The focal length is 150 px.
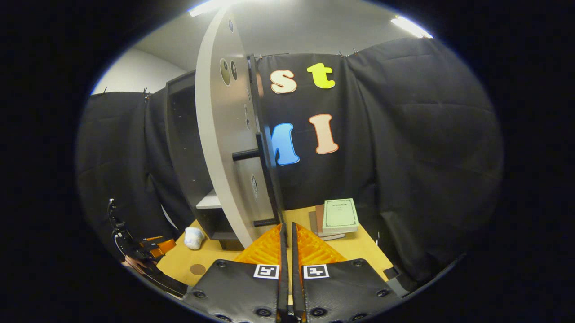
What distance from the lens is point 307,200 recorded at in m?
1.001

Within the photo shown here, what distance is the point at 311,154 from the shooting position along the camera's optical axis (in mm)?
946

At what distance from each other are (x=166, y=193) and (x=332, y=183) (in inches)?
45.37

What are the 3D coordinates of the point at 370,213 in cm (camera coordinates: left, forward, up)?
(-63.1, 90.3, -42.3)

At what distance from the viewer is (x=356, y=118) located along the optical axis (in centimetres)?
87.3

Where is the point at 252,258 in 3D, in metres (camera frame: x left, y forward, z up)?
(0.023, 0.072, -0.068)

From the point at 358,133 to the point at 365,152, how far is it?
15.5 centimetres

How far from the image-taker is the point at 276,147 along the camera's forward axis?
35.86 inches

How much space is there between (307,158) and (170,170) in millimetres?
909

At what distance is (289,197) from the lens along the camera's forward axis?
98.8cm

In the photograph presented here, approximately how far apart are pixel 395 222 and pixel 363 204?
0.313 metres

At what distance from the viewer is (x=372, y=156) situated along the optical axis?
867 mm

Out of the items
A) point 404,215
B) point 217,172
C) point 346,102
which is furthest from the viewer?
point 346,102

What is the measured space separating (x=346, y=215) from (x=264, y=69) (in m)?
1.154

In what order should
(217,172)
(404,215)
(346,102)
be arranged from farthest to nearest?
(346,102)
(404,215)
(217,172)

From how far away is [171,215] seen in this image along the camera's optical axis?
2.240ft

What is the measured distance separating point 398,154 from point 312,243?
0.932m

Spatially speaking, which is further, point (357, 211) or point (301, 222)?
point (357, 211)

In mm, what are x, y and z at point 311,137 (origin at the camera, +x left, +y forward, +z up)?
(-157, 928, 209)

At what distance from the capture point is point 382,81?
653 mm

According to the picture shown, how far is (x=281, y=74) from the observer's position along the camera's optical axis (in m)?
0.837

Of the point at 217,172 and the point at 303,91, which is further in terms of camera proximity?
the point at 303,91
